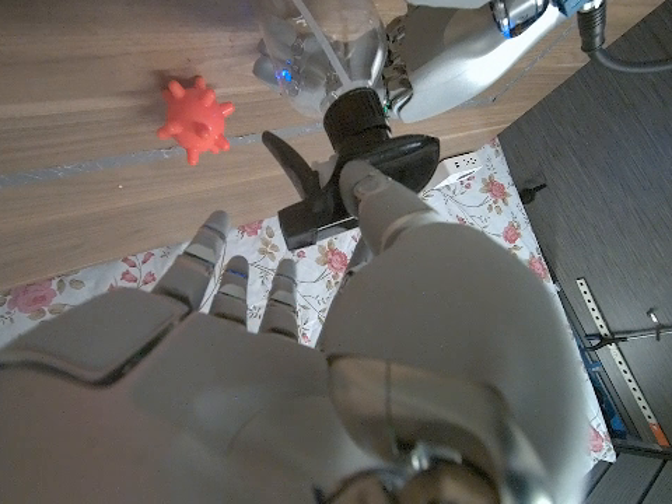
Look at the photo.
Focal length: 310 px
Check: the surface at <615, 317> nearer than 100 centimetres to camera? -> No.
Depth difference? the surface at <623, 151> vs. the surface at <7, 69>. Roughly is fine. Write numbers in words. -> One hundred forty-six centimetres.
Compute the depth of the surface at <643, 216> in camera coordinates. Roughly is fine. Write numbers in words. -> One hundred sixty-six centimetres.
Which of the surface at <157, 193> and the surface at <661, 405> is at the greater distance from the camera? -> The surface at <661, 405>.
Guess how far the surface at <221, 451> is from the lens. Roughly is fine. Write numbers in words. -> Five centimetres.
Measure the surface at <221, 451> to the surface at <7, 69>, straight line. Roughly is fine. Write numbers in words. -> Twenty-nine centimetres.
